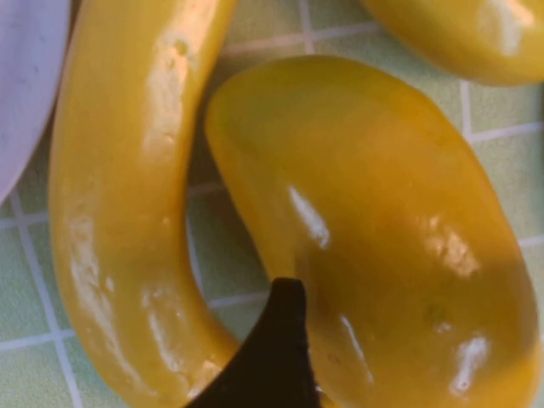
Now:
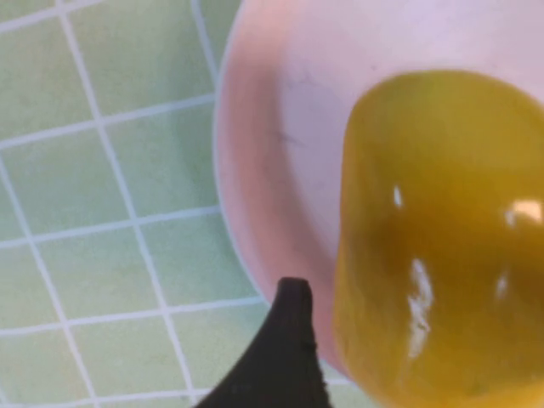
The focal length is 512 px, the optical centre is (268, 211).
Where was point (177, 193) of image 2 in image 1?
out of view
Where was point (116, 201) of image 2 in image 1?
out of view
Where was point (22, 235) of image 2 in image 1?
out of view
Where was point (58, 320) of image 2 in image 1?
out of view
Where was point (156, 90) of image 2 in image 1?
out of view
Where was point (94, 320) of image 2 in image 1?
out of view
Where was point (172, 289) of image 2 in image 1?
out of view
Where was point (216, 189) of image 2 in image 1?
out of view
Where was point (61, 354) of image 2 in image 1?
out of view
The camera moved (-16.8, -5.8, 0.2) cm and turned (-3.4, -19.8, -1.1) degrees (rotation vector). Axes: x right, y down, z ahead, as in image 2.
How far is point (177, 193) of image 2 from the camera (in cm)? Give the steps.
Same point in image 1: out of view, so can't triangulate
Depth ≈ 19.9 cm
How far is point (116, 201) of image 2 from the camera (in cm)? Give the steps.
Same point in image 1: out of view, so can't triangulate
Depth ≈ 20.7 cm
